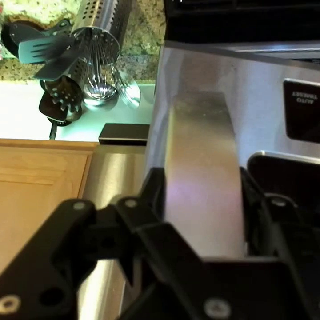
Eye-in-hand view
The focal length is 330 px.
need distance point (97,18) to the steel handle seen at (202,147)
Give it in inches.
About 24.8 inches.
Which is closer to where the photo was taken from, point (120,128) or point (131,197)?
Point (131,197).
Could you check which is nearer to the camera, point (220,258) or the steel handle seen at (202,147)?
Point (220,258).
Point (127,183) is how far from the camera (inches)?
About 14.0 inches.
